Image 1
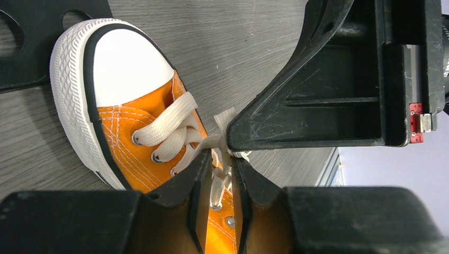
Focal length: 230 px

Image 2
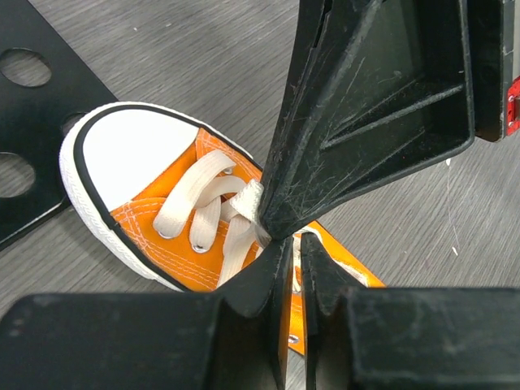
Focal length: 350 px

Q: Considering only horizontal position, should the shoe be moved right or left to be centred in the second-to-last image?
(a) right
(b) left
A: (a)
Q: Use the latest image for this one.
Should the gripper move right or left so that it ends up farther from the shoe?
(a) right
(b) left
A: (a)
